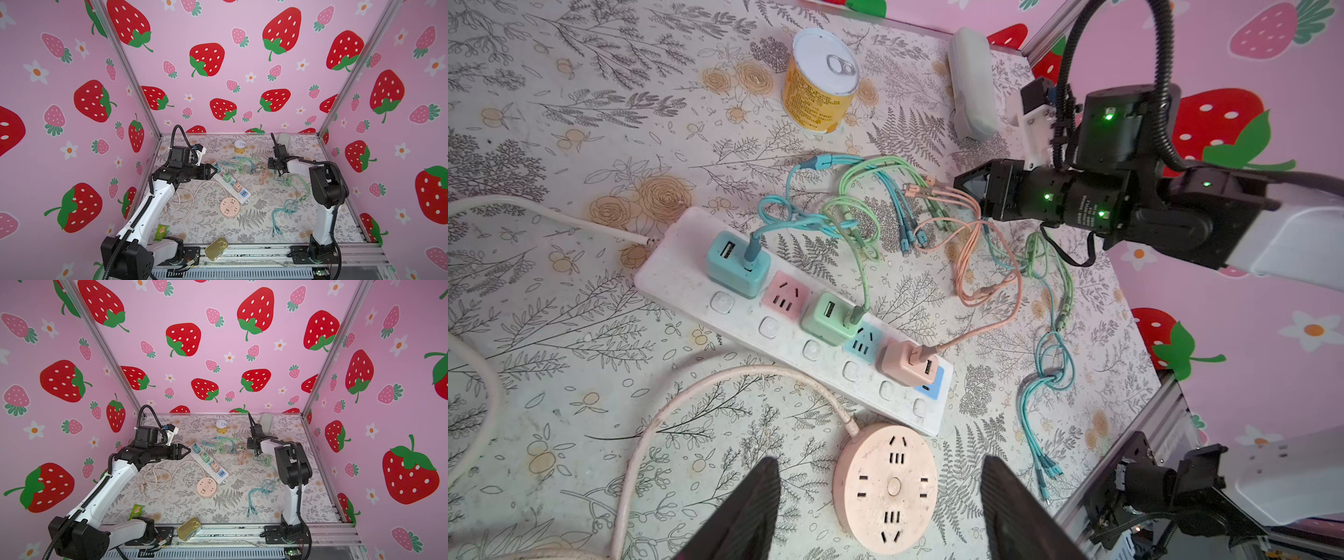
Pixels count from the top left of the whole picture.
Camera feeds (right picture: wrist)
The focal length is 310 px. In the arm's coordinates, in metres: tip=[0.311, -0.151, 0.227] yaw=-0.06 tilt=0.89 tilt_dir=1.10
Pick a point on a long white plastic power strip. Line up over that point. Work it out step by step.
Long white plastic power strip: at (744, 316)
Where the gripper would land: (770, 432)
Error right in the image ~ -0.035 m
Error up in the image ~ 0.088 m
Image right, in the arm's axes = (cos(yaw), sin(yaw)) = (cos(-0.06), sin(-0.06)) = (0.998, -0.060)
Image up, in the arm's axes = (-sin(yaw), cos(yaw)) = (0.060, 0.998)
Move = error right * image right + error up * image up = -0.035 * (0.998, -0.060) + 0.088 * (0.060, 0.998) = (-0.030, 0.090) m
Target = tip + move = (0.311, -0.151) + (-0.030, 0.090) = (0.281, -0.061) m
Distance to move = sqrt((-0.030)**2 + 0.090**2) = 0.095 m
Lined up before moving (within 0.02 m)? 0.095 >= 0.02, so no
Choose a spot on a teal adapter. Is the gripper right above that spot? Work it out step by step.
Teal adapter: at (737, 262)
Where the gripper would land: (770, 432)
Error right in the image ~ -0.047 m
Error up in the image ~ 0.112 m
Image right, in the arm's axes = (cos(yaw), sin(yaw)) = (cos(-0.06), sin(-0.06)) = (0.998, -0.060)
Image up, in the arm's axes = (-sin(yaw), cos(yaw)) = (0.060, 0.998)
Move = error right * image right + error up * image up = -0.047 * (0.998, -0.060) + 0.112 * (0.060, 0.998) = (-0.040, 0.115) m
Target = tip + move = (0.311, -0.151) + (-0.040, 0.115) = (0.271, -0.036) m
Distance to move = sqrt((-0.040)**2 + 0.115**2) = 0.122 m
Lined up (within 0.02 m)? 0.122 >= 0.02, so no
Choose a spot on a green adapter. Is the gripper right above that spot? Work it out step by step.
Green adapter: at (826, 317)
Where the gripper would land: (770, 432)
Error right in the image ~ 0.022 m
Error up in the image ~ 0.082 m
Image right, in the arm's axes = (cos(yaw), sin(yaw)) = (cos(-0.06), sin(-0.06)) = (0.998, -0.060)
Image up, in the arm's axes = (-sin(yaw), cos(yaw)) = (0.060, 0.998)
Move = error right * image right + error up * image up = 0.022 * (0.998, -0.060) + 0.082 * (0.060, 0.998) = (0.027, 0.081) m
Target = tip + move = (0.311, -0.151) + (0.027, 0.081) = (0.338, -0.070) m
Distance to move = sqrt(0.027**2 + 0.081**2) = 0.085 m
Lined up (within 0.02 m)? 0.085 >= 0.02, so no
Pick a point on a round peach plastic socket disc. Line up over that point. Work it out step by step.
Round peach plastic socket disc: at (892, 487)
Where the gripper would land: (770, 432)
Error right in the image ~ 0.110 m
Error up in the image ~ -0.046 m
Image right, in the arm's axes = (cos(yaw), sin(yaw)) = (cos(-0.06), sin(-0.06)) = (0.998, -0.060)
Image up, in the arm's axes = (-sin(yaw), cos(yaw)) = (0.060, 0.998)
Move = error right * image right + error up * image up = 0.110 * (0.998, -0.060) + (-0.046) * (0.060, 0.998) = (0.107, -0.053) m
Target = tip + move = (0.311, -0.151) + (0.107, -0.053) = (0.418, -0.204) m
Distance to move = sqrt(0.107**2 + (-0.053)**2) = 0.119 m
Lined up before moving (within 0.02 m)? 0.119 >= 0.02, so no
